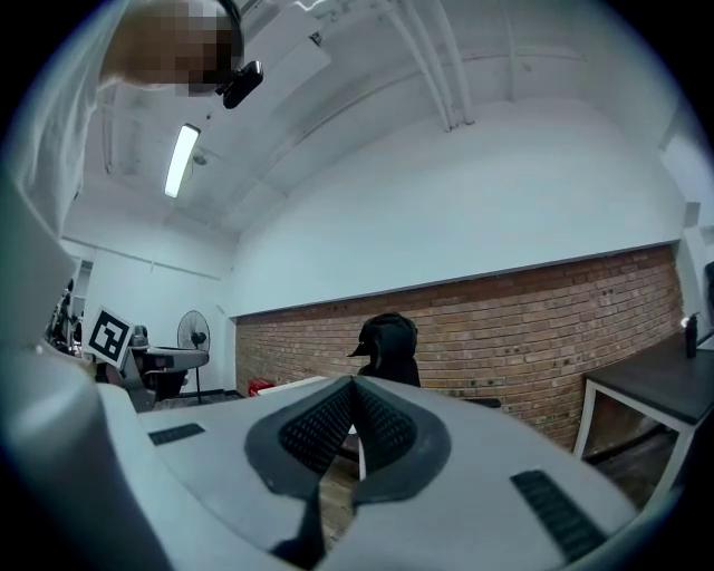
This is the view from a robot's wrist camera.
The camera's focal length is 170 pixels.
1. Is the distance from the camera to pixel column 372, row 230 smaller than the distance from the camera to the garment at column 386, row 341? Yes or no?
no
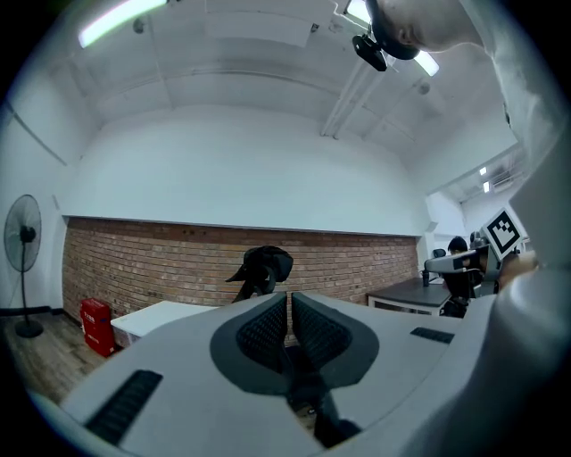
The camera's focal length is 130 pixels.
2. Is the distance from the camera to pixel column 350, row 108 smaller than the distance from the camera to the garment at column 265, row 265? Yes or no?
no
